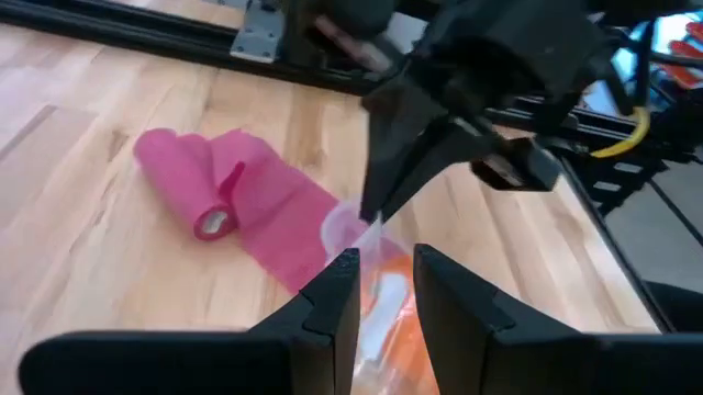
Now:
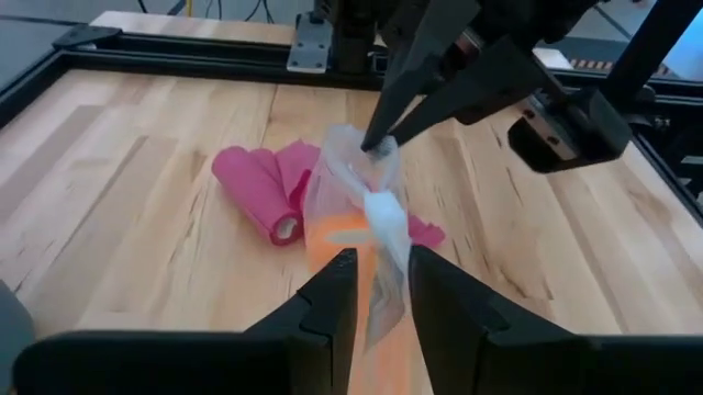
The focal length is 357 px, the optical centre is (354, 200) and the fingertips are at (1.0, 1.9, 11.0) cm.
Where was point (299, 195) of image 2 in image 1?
[231, 188]
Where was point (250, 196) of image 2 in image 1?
[175, 185]
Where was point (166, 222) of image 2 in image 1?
[70, 205]
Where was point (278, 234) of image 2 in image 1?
[204, 227]
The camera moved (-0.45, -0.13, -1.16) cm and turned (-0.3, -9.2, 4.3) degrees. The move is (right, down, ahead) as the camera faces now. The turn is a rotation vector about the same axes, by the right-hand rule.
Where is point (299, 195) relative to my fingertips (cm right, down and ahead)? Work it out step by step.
In image 1: (231, 188)
Lens distortion: small
Without the rotation = (231, 188) rotated by (0.3, 9.2, -4.3) degrees = (292, 193)
Disparity in x = 292 - 299 = -7 px, too small to triangulate
Depth by eye ≈ 28.5 cm
Right of the camera = (x - centre x) · depth / focal length = (299 - 354) · 28.5 / 357 = -4.4 cm
Down from the camera = (y - centre y) · depth / focal length = (195 - 200) · 28.5 / 357 = -0.4 cm
Offset = (right, down, depth) - fingertips = (-4.4, -0.4, 28.5) - (1.0, 1.9, 11.0) = (-5.4, -2.3, 17.5) cm
If I closed now, would that point be between the fingertips? no
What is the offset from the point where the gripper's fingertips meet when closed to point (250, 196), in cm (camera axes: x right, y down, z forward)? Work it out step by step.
In image 1: (175, 185)
Lens distortion: small
Without the rotation = (175, 185) rotated by (0.3, 9.2, -4.3) degrees = (241, 195)
Disparity in x = 241 - 250 = -9 px, too small to triangulate
Depth by eye ≈ 29.4 cm
Right of the camera = (x - centre x) · depth / focal length = (250 - 354) · 29.4 / 357 = -8.6 cm
Down from the camera = (y - centre y) · depth / focal length = (196 - 200) · 29.4 / 357 = -0.3 cm
Offset = (right, down, depth) - fingertips = (-8.6, -0.3, 29.4) - (1.0, 1.9, 11.0) = (-9.6, -2.2, 18.4) cm
If I closed now, would that point be between the fingertips? no
